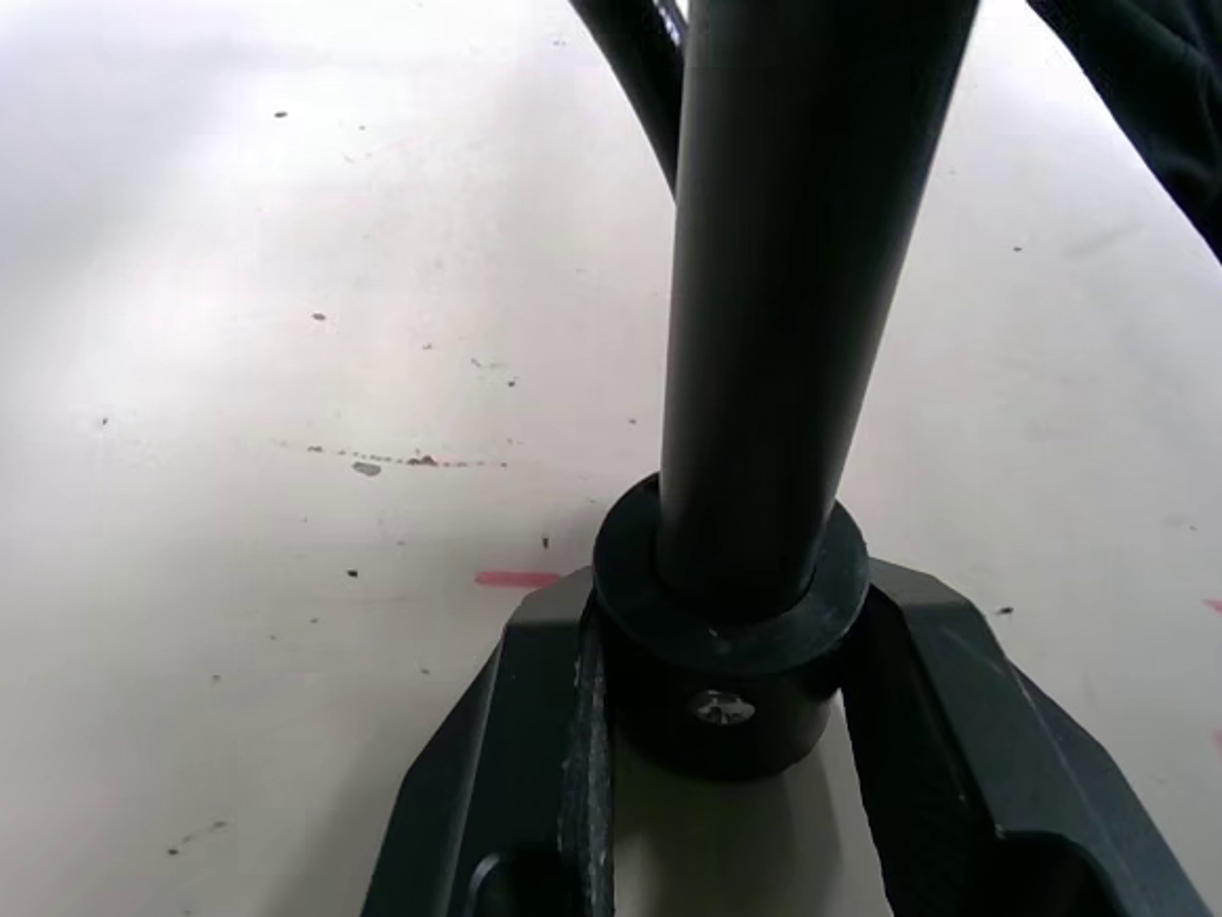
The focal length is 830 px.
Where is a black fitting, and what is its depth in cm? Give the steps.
Pixel: (714, 699)
Edges: (606, 617), (833, 650)
Apparent size = sqrt((833 - 606)^2 + (650 - 617)^2) = 229 px
Real size ≈ 2.1 cm
Depth = focal length * real size / apparent size = 830 * 2.1 / 229 = 7.6 cm
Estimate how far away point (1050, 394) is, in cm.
14.6
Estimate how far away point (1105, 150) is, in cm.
20.6
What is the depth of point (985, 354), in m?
0.152
